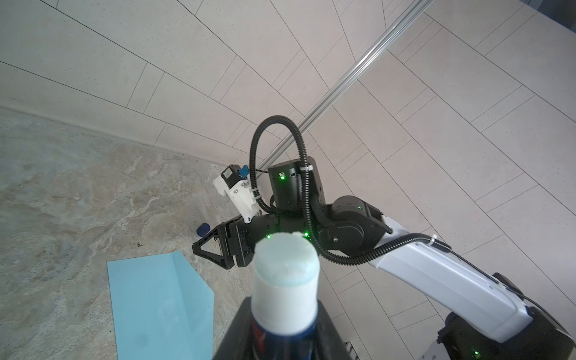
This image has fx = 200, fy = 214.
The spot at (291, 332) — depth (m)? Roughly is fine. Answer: 0.07 meters
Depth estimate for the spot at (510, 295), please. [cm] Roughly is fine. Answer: 25 centimeters
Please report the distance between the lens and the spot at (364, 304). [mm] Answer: 697 millimeters
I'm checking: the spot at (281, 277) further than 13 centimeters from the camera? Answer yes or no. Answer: No
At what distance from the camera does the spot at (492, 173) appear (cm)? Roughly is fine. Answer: 56 centimeters
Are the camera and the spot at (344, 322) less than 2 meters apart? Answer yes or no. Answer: Yes
